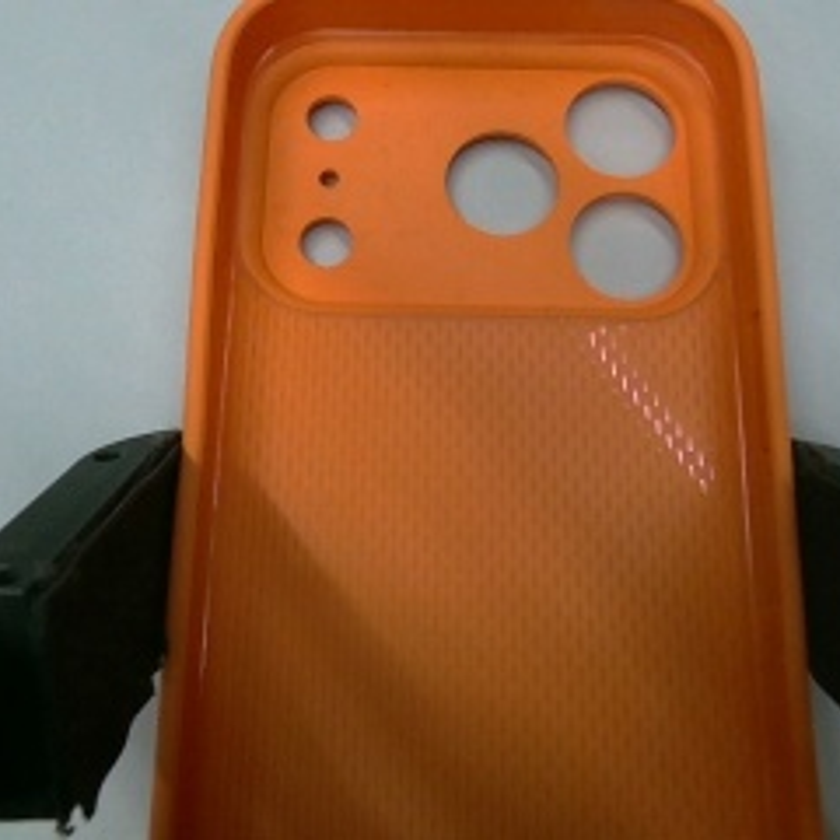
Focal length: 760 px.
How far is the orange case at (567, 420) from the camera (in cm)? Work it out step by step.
Physical span ≈ 6.7 cm
Edge pixels: (187, 420), (785, 420)
Apparent span = 785 - 187 = 598 px
Distance = focal length * physical span / apparent span = 760 * 6.7 / 598 = 8.5 cm
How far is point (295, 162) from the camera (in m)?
0.10
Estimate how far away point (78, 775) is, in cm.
6.1
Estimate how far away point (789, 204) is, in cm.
11.3
